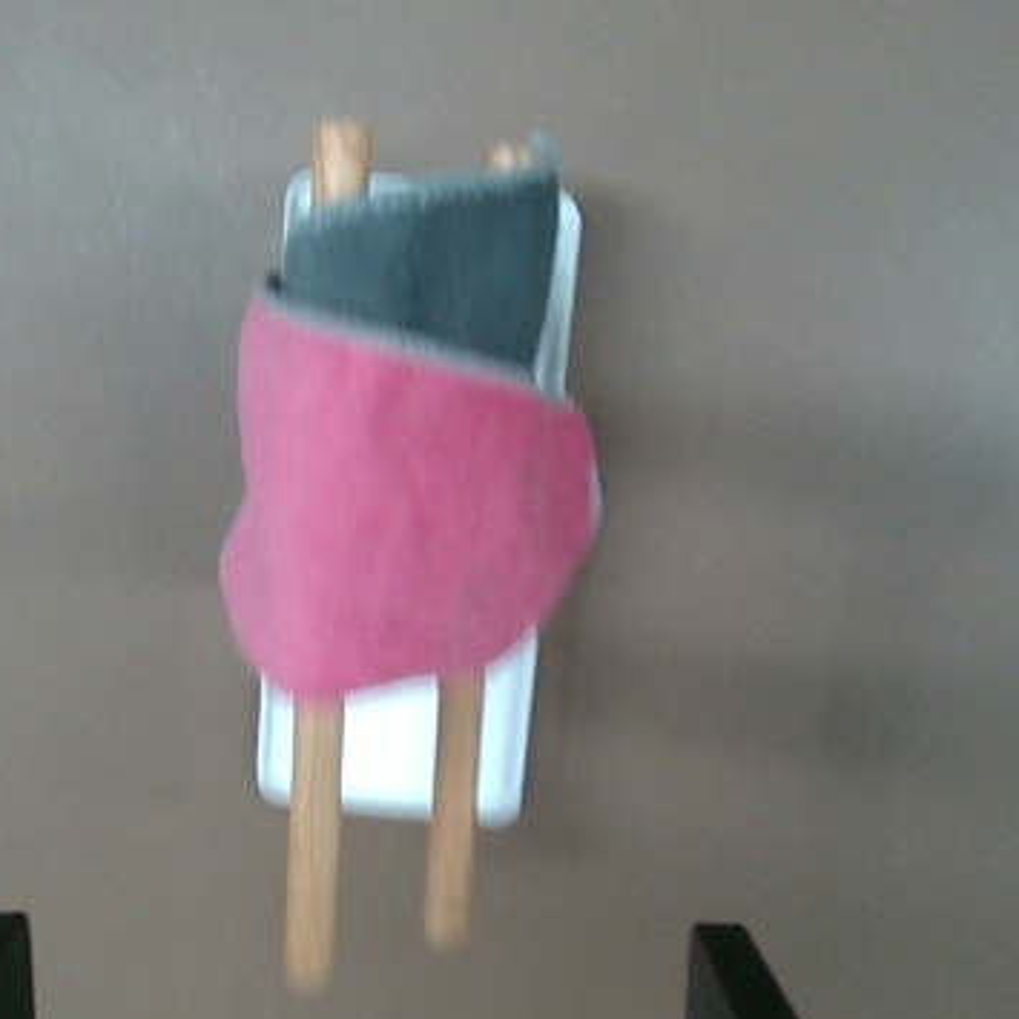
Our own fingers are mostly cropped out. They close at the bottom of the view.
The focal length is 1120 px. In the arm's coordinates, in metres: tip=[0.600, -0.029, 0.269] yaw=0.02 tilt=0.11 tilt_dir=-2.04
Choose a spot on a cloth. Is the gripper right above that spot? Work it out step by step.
Cloth: pixel (403, 509)
Going straight down, the gripper lands at: (424, 683)
Error right in the image ≈ -0.004 m
Error up in the image ≈ 0.052 m
Image right, in the arm's axes = (cos(yaw), sin(yaw)) = (cos(0.02), sin(0.02)) = (1.000, 0.020)
Image up, in the arm's axes = (-sin(yaw), cos(yaw)) = (-0.020, 1.000)
Move = error right · image right + error up · image up = -0.004 · (1.000, 0.020) + 0.052 · (-0.020, 1.000) = (-0.005, 0.052) m
New position = tip + move = (0.600, -0.029) + (-0.005, 0.052) = (0.595, 0.023) m
Distance to move = √((-0.005)² + 0.052²) = 0.052 m
Lined up (within 0.02 m)? 0.052 ≥ 0.02, so no
